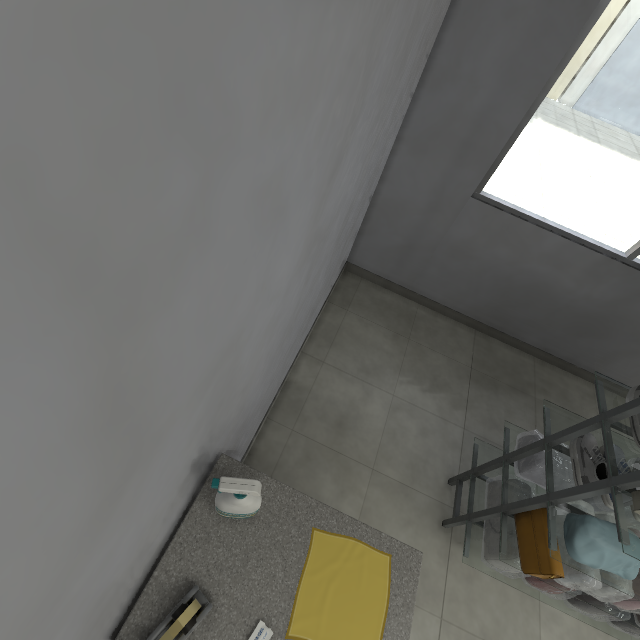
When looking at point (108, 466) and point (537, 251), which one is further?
point (537, 251)

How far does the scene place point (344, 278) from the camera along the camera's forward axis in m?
2.810

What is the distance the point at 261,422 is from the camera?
189.4 cm

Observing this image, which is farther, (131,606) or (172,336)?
(131,606)

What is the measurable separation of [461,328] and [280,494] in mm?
2261

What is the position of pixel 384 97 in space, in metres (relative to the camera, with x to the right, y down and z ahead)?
(0.181, -0.624, 0.981)

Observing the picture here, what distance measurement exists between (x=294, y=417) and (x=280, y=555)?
3.929 ft

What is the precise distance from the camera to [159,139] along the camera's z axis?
0.716ft

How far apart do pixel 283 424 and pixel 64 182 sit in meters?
1.956

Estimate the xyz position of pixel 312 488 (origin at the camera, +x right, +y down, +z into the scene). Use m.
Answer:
(-0.040, 0.888, 1.844)

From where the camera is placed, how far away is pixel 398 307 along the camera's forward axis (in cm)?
275.9

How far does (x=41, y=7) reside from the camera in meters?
0.130

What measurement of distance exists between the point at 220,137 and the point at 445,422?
2.310 m

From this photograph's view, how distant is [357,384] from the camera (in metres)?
2.271

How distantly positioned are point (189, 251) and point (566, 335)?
2.942 meters

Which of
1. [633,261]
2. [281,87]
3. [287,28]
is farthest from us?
[633,261]

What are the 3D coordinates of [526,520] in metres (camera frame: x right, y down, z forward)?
(0.827, 0.803, 1.400)

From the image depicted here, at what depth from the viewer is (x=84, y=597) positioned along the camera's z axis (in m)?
0.461

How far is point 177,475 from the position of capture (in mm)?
647

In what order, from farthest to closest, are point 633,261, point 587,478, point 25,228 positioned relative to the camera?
point 633,261, point 587,478, point 25,228

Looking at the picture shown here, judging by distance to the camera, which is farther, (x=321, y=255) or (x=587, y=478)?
(x=587, y=478)

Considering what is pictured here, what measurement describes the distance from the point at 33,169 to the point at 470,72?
6.852 ft

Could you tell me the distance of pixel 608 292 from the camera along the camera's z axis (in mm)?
2207
